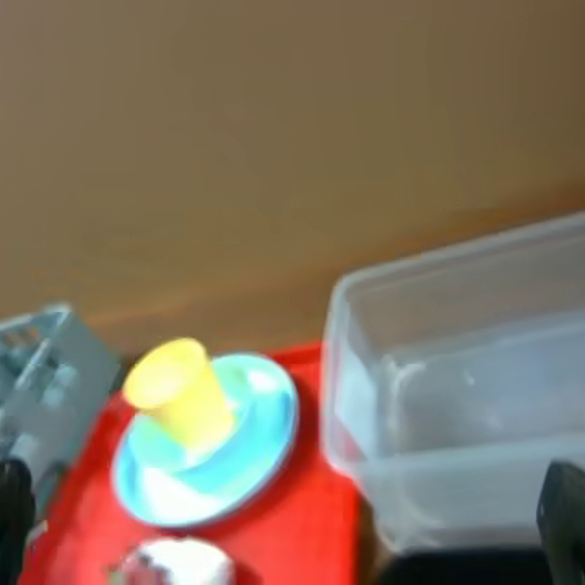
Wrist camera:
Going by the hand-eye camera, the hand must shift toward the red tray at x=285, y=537 down.
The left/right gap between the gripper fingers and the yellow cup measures 94 mm left.
